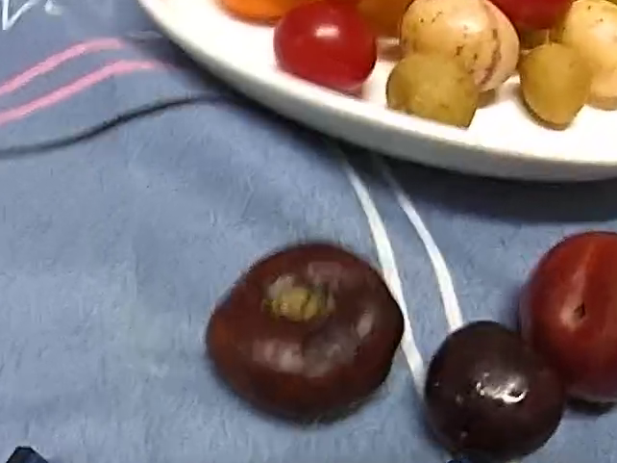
(1) Check whether the dark brown-red fruit measures more than 90 millimeters from side to side. Write 1 for yes and 0 for no.
Solution: 0
(2) how far is the small dark plum at (494,389) from the red plum at (604,315) in real life
Measure in millimeters. Reply in plain English.
Solution: Best guess: 29 millimeters.
(3) how far away is the dark brown-red fruit from the camera in this shot
Measure in millimeters. Reply in plain English.
Solution: The dark brown-red fruit sits about 121 millimeters away.
